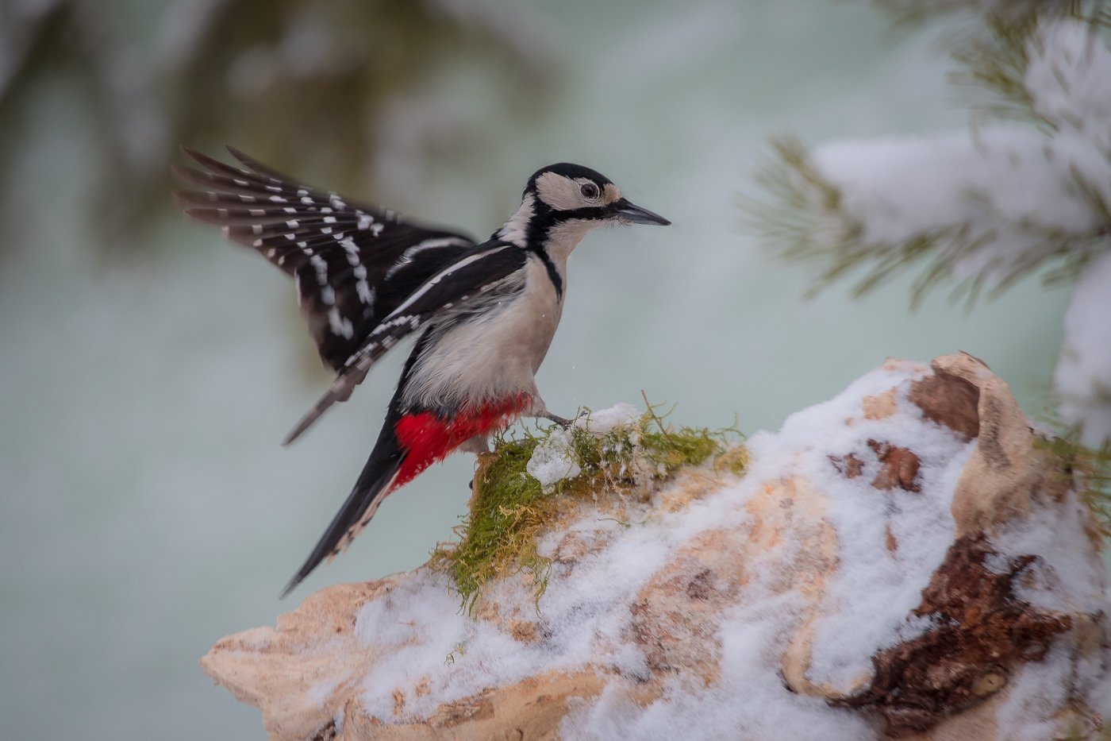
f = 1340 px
(1) Give the true size of the moss clump at (536,507) along its longest axis. Answer in mm. Roughly is fine. Don't use digits.
Solution: one hundred twenty-two millimetres
(2) Give me the range from the camera to the great spotted woodpecker at (407,297). Answer in mm. Roughly is fine. Don't use digits.
Solution: five hundred fifty-two millimetres
(3) Determine the physical width of the great spotted woodpecker at (407,297). Answer in mm. Roughly is fine. Don't use digits.
Solution: one hundred fifty-five millimetres
